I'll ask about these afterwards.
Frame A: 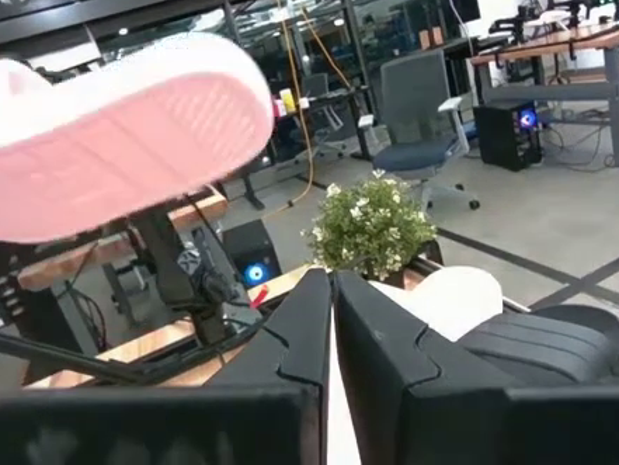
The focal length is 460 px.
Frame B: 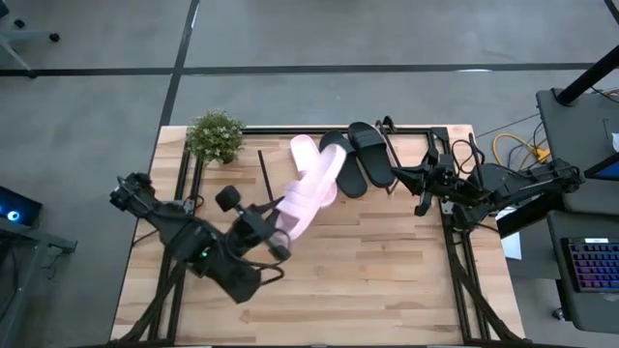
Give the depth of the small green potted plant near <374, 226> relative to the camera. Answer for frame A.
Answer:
approximately 0.634 meters
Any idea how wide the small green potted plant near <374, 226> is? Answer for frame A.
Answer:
approximately 0.171 meters
